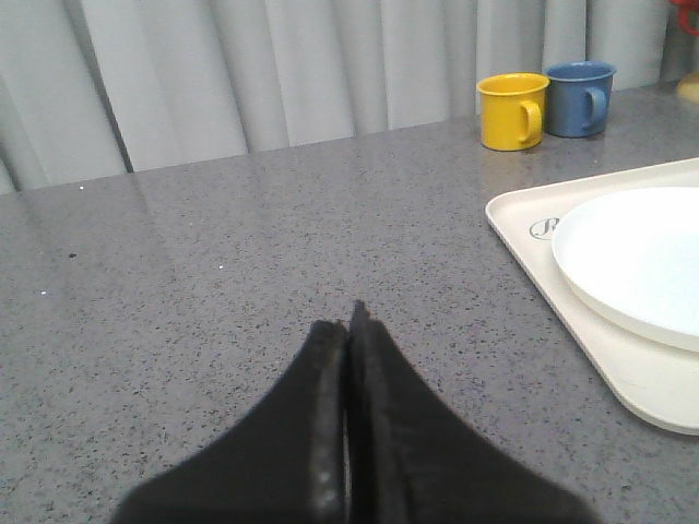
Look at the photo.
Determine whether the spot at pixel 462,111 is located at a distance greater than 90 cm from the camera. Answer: no
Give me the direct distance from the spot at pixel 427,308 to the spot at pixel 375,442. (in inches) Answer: 12 in
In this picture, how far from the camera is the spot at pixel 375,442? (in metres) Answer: 0.08 m
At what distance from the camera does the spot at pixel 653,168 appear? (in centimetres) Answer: 50 cm
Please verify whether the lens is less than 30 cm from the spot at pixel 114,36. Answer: no
